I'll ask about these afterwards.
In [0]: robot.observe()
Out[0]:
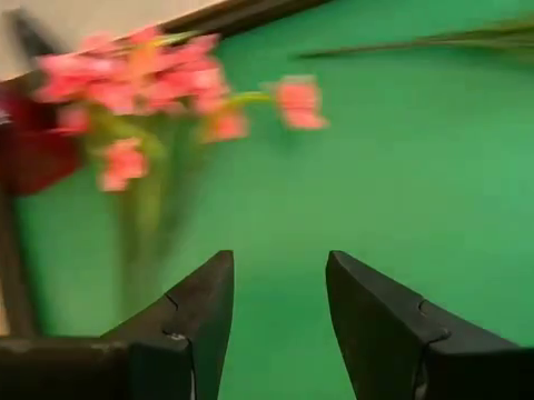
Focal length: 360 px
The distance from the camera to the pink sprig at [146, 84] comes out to 25cm.
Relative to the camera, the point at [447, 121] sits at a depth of 27cm.
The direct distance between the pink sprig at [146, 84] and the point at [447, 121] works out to 22cm.
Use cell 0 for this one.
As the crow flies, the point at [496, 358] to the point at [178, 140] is 24cm.
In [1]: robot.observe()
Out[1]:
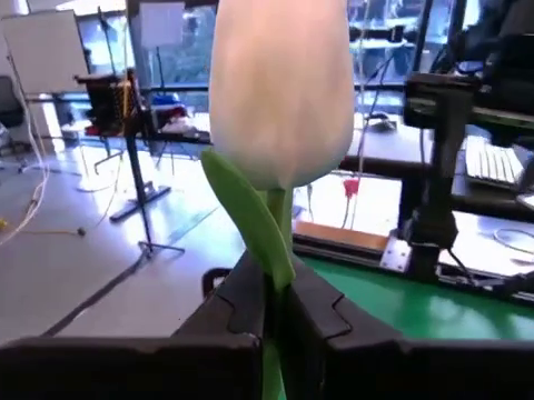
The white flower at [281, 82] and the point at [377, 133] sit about 128cm from each other.
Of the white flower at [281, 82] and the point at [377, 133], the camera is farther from the point at [377, 133].
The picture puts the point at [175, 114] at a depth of 279cm.
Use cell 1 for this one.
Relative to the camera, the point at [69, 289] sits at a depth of 210cm.
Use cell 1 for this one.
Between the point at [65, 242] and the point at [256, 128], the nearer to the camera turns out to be the point at [256, 128].
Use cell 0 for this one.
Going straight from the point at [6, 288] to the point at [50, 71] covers 15cm.
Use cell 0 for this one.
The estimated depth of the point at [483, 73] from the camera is 27cm.
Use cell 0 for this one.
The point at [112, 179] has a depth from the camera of 25cm.
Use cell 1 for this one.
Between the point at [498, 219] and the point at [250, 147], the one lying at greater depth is the point at [498, 219].
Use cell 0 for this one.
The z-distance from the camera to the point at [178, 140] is 26cm.
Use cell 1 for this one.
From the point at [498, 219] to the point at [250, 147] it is 110cm.
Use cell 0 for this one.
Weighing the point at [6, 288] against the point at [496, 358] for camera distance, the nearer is the point at [496, 358].
